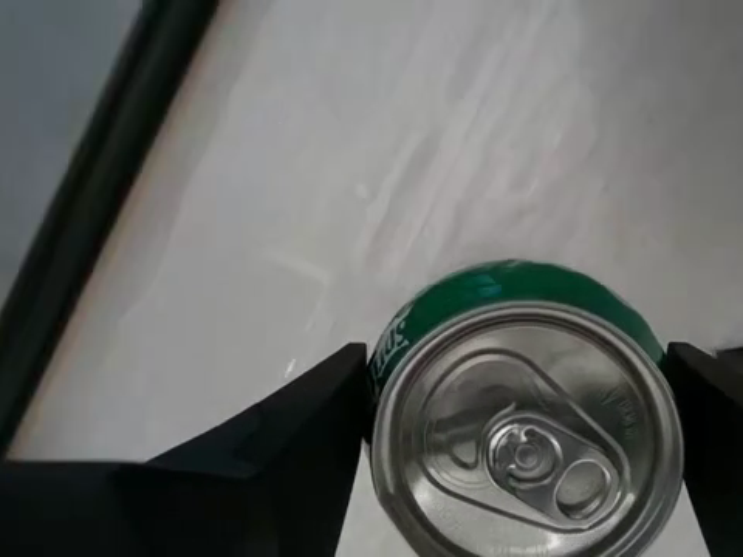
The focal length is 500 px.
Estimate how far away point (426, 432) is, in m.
0.086
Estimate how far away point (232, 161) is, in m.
0.244
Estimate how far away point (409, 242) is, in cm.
23.9
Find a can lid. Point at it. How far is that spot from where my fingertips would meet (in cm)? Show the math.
Where the fingertips would meet: pixel (490, 371), depth ≈ 11.0 cm
Can lid: pixel (527, 451), depth ≈ 8.5 cm
Forward = object depth - fingertip depth = 8.5 - 11.0 = -2.5 cm
Right of the fingertips ≈ 0.4 cm
Down from the fingertips ≈ 0.9 cm
Straight-line distance = √(forward² + right² + down²) = √((-2.5)² + 0.4² + 0.9²) = 2.7 cm
